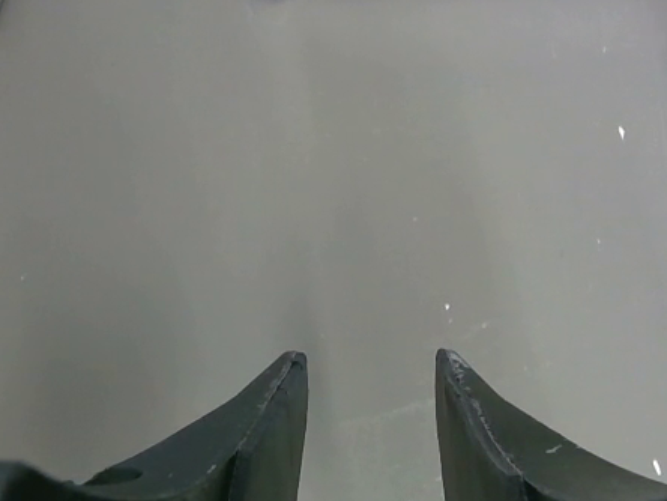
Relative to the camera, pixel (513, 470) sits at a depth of 7.2 cm.
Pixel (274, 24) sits 29.0 cm from the camera.
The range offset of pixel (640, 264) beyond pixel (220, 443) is 22.8 cm.
